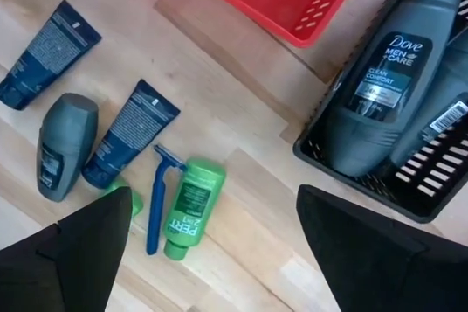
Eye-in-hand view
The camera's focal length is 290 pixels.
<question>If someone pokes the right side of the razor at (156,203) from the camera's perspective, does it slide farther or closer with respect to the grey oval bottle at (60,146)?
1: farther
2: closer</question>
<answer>2</answer>
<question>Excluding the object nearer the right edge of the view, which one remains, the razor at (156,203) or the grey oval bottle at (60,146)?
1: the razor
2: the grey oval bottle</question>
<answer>2</answer>
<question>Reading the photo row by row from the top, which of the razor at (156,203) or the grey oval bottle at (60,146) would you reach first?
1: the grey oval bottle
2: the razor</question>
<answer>1</answer>
